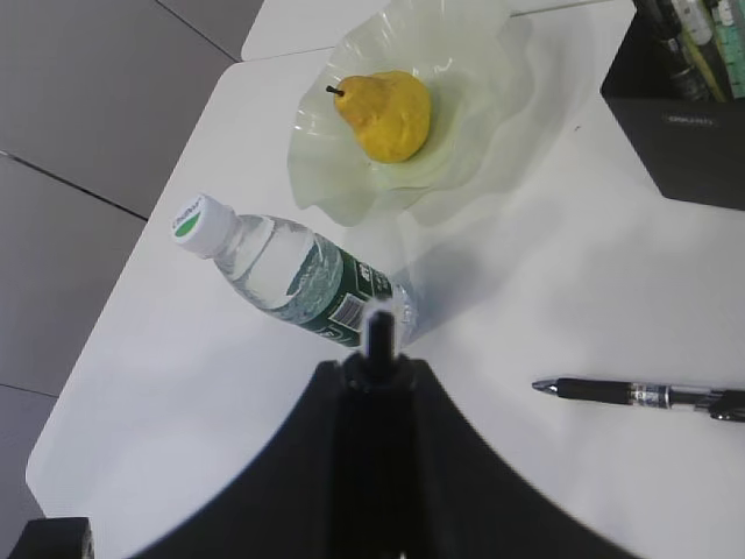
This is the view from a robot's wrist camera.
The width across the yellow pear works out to 69 millimeters.
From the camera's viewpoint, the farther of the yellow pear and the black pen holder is the yellow pear.
